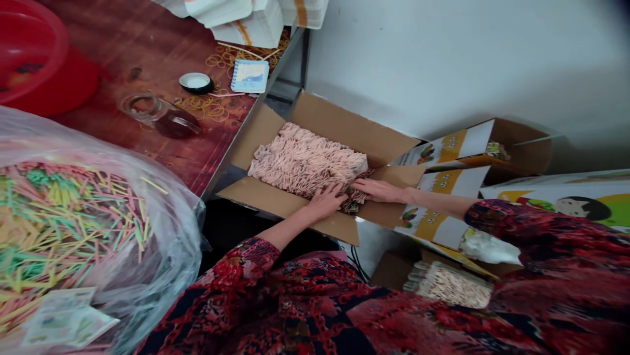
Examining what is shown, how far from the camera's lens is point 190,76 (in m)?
0.341

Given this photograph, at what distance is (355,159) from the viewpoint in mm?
518

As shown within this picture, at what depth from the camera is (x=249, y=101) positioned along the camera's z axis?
1.231 ft

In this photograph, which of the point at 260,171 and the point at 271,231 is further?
the point at 260,171

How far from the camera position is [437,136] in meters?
0.939

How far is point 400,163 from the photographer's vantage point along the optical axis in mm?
1114

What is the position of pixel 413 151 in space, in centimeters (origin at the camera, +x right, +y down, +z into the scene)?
(69.6, -23.2, 103.2)

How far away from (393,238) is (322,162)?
3.283 feet

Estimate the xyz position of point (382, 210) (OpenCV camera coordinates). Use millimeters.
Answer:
(193, 119, 409)

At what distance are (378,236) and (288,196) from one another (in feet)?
2.941

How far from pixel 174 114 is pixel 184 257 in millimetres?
363

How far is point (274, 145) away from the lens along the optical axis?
49.8 cm

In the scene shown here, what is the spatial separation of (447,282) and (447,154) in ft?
2.475

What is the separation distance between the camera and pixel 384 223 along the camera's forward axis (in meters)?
0.390

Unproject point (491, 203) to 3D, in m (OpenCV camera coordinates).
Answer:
(0.297, 0.057, 0.250)

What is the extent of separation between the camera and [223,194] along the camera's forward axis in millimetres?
368

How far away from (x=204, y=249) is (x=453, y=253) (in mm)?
852

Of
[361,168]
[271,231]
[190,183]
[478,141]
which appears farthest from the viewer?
[478,141]

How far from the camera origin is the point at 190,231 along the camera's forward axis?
313 millimetres

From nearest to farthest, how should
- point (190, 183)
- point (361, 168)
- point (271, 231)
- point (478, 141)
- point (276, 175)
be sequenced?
point (271, 231), point (190, 183), point (276, 175), point (361, 168), point (478, 141)

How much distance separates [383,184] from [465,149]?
589 mm

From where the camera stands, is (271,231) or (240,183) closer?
(271,231)
